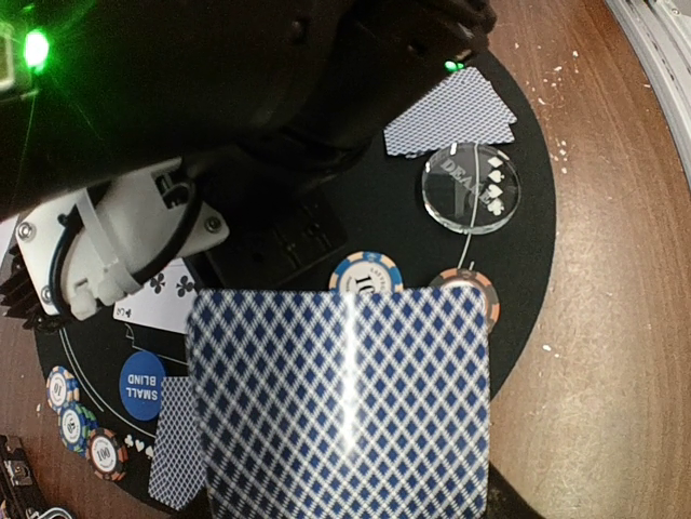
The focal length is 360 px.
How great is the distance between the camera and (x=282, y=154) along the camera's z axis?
10.3 cm

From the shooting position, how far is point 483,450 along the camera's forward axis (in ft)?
0.206

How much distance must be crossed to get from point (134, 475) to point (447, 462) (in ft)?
0.796

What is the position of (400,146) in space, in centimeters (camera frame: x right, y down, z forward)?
(2.9, -8.0, 22.5)

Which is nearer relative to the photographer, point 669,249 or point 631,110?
point 669,249

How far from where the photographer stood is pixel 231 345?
0.192ft

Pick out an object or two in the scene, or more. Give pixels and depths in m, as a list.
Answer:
- blue-checked-back playing card (346,400): 0.061 m

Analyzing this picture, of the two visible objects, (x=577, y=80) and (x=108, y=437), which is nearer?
(x=108, y=437)

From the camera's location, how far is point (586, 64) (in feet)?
0.744

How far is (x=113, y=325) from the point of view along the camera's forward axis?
236 mm

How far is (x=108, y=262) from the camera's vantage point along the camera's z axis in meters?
0.103

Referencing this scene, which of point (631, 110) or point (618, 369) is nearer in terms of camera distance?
point (618, 369)

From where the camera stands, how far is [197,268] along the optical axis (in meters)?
0.139

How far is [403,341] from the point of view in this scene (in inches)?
2.53

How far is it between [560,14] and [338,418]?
0.387m

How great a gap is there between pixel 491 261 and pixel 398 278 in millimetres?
54

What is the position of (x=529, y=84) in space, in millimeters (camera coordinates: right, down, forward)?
(132, -140, 230)

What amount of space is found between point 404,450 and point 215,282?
4.34 inches
